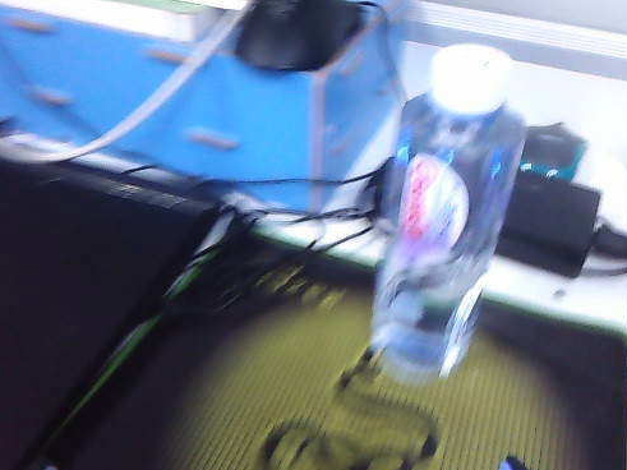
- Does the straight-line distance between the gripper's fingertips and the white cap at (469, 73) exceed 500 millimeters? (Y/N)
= N
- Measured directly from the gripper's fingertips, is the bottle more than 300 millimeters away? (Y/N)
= N
